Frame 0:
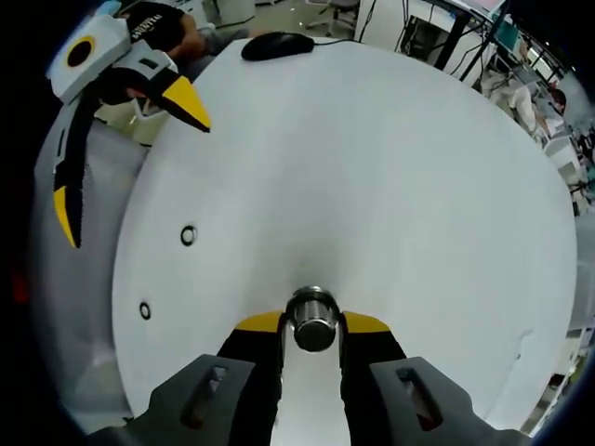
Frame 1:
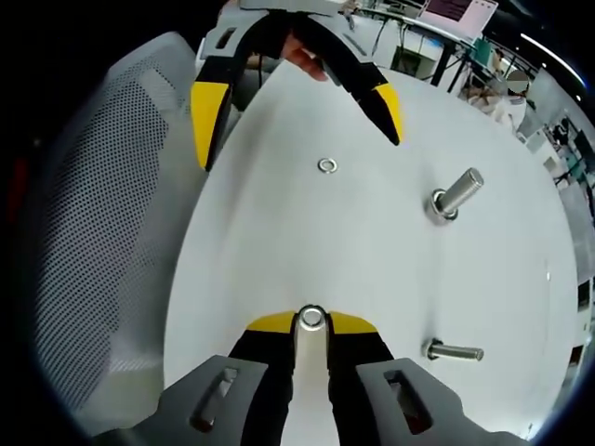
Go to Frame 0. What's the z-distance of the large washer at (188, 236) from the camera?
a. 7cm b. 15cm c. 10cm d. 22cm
b. 15cm
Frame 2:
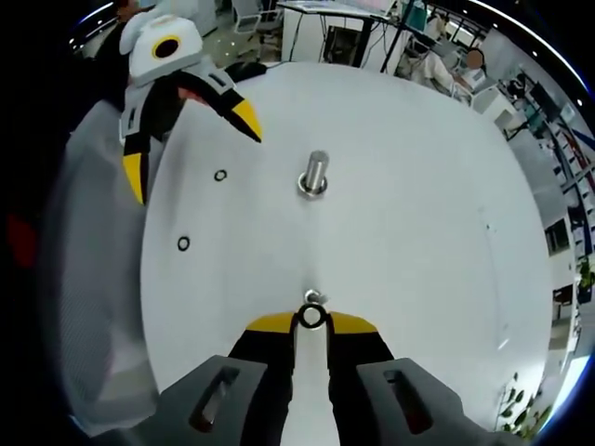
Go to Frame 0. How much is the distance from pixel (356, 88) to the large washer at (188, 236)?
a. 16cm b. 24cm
b. 24cm
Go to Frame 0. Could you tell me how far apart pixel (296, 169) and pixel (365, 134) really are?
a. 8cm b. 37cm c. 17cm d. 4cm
a. 8cm
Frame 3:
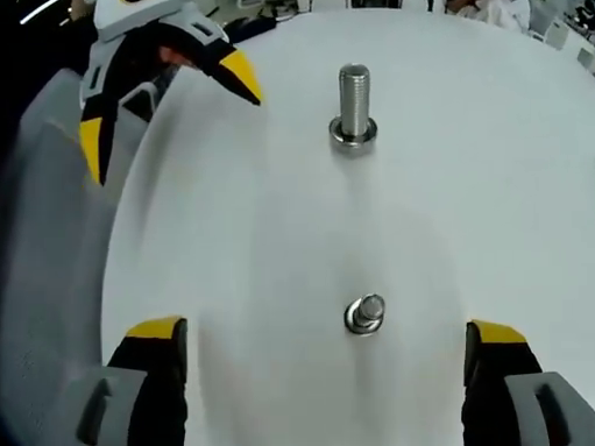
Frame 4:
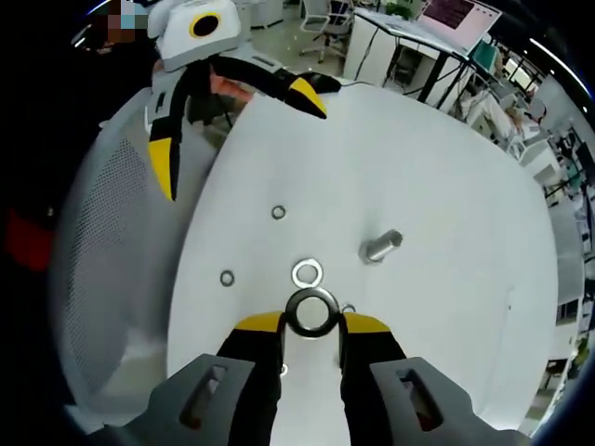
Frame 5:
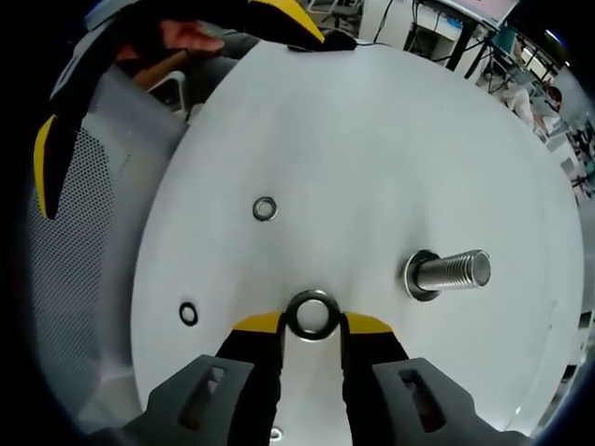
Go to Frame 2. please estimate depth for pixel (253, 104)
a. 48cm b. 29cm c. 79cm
b. 29cm
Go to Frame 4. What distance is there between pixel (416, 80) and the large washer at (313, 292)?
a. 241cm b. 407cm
a. 241cm
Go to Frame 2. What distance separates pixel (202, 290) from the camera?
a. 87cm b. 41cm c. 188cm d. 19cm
d. 19cm
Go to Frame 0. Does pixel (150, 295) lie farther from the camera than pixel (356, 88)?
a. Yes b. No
b. No
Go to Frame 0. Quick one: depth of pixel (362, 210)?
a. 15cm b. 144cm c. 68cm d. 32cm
a. 15cm
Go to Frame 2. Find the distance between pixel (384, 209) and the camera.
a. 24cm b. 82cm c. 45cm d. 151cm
a. 24cm
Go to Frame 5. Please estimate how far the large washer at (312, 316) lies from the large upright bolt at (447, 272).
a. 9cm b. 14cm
a. 9cm
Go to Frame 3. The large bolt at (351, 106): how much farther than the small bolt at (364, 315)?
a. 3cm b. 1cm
a. 3cm
